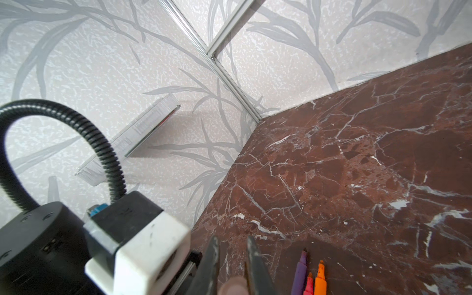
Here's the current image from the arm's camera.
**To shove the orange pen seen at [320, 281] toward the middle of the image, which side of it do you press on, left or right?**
right

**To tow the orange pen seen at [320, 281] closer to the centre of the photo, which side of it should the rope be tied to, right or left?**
left

